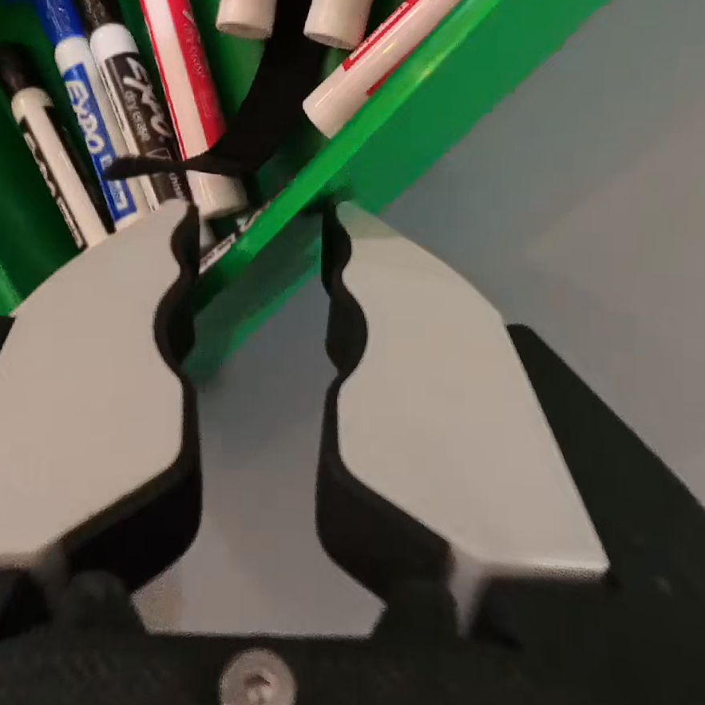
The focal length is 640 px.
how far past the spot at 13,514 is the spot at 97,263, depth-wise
Depth difference is 3.4cm.
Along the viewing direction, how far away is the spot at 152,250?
It's about 10.5cm away.
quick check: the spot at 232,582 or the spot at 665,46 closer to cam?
Should be the spot at 665,46.
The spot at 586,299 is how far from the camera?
About 19.1cm from the camera.
